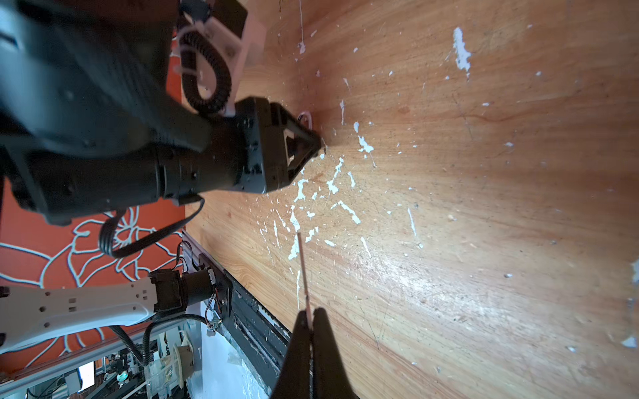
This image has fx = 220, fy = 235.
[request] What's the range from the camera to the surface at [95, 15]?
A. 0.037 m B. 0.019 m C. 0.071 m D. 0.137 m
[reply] C
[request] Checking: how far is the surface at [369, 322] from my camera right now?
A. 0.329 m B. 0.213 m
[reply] B
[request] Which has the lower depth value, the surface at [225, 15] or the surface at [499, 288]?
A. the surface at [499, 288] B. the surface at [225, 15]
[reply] A
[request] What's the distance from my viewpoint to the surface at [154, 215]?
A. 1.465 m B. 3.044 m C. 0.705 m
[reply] C
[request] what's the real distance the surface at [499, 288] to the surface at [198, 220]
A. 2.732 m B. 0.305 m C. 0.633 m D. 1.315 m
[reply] C
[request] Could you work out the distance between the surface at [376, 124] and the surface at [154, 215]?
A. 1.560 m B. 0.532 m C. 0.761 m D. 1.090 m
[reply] C
